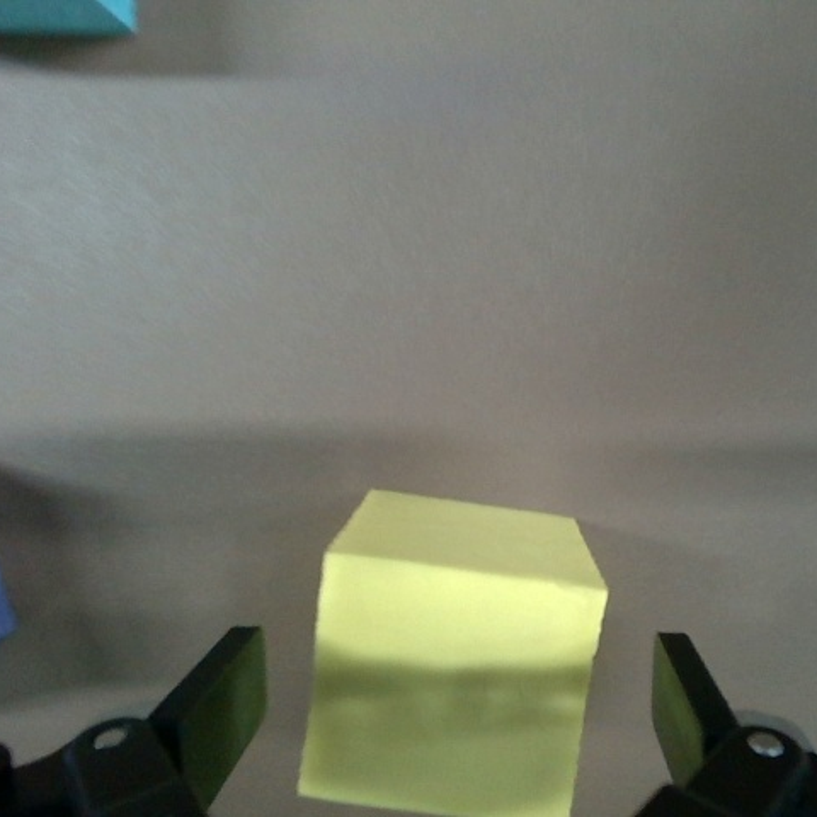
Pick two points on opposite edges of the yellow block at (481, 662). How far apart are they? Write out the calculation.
Actual span ≈ 6.3 cm
Edges: (315, 641), (590, 677)
Span in the image = √((590 − 315)² + (677 − 641)²) = 277 px
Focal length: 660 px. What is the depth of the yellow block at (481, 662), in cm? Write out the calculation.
Depth = focal length × actual span / span in the image = 660 × 6.3 / 277 = 15.0 cm
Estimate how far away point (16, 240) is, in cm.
18.6
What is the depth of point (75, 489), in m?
0.20
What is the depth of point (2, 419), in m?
0.19
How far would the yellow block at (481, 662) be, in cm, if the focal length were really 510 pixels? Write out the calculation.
Depth = focal length × actual span / span in the image = 510 × 6.3 / 277 = 11.6 cm
